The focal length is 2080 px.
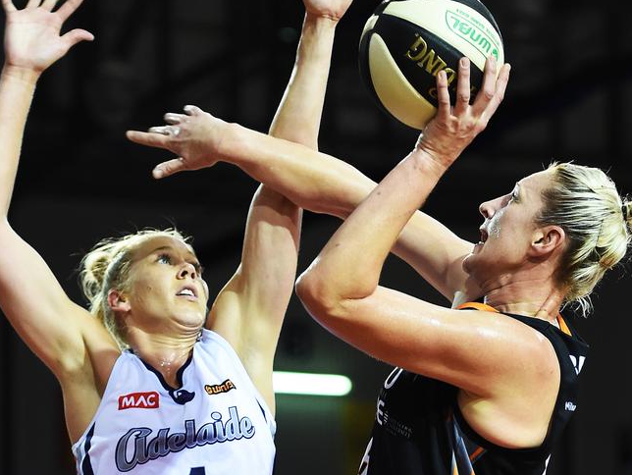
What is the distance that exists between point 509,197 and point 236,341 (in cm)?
95

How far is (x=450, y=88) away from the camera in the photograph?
430 cm

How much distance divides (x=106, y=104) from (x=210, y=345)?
8246 mm

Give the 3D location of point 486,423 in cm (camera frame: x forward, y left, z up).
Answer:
(424, -35, -38)

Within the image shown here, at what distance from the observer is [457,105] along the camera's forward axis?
4105mm

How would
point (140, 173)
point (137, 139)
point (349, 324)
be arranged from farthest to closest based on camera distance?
point (140, 173), point (137, 139), point (349, 324)

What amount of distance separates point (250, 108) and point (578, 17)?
9.32ft

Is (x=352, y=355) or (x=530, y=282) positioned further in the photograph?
(x=352, y=355)

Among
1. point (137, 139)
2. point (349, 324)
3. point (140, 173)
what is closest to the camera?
point (349, 324)

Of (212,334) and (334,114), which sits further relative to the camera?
(334,114)

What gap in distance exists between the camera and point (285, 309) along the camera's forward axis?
17.7 ft

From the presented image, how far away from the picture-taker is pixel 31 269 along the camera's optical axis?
502 cm

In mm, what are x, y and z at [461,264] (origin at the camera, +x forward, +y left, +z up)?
(5047, -354, -66)

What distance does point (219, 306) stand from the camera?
17.7 ft

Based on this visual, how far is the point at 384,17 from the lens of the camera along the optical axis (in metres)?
4.64

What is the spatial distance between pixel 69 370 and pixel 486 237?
1.14 metres

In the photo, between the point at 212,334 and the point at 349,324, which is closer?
the point at 349,324

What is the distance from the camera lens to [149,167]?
45.8ft

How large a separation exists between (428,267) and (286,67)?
9.11 m

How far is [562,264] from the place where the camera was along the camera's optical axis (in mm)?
4472

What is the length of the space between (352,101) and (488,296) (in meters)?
10.3

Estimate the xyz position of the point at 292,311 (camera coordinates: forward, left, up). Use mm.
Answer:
(14336, 159, -511)

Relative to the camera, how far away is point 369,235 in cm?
403
